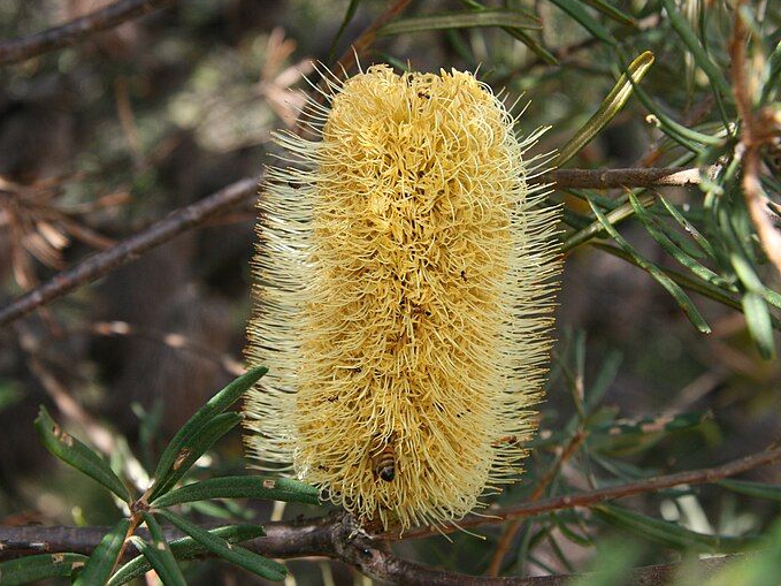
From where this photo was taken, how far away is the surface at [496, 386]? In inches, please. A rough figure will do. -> 10
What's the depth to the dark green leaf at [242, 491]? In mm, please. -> 241
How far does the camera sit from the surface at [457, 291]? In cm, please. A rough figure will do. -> 24
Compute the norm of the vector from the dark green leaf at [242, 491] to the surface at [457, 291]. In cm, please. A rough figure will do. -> 5
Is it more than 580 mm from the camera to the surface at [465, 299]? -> No.
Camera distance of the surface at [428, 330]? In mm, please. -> 241
